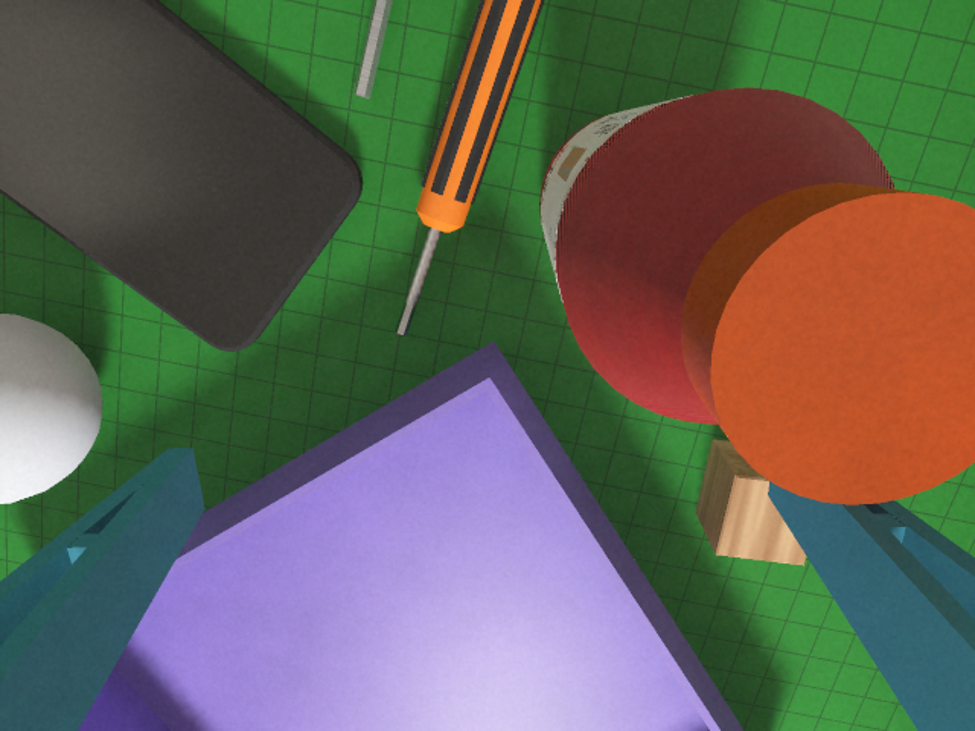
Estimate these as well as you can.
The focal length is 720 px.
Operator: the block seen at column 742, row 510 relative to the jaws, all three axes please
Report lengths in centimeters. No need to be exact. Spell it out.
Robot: Right: eight centimetres, then down: five centimetres, then forward: seven centimetres.
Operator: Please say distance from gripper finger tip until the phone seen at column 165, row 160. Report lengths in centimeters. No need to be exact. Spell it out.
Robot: Fifteen centimetres.
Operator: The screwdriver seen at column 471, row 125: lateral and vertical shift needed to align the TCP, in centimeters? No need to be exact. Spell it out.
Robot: Left: zero centimetres, then up: five centimetres.
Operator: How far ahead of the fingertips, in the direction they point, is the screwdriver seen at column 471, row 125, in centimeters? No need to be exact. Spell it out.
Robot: Nine centimetres.
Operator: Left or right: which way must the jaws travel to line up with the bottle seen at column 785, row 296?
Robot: Right.
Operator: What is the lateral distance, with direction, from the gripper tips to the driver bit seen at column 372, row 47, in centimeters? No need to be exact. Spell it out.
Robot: Left: three centimetres.
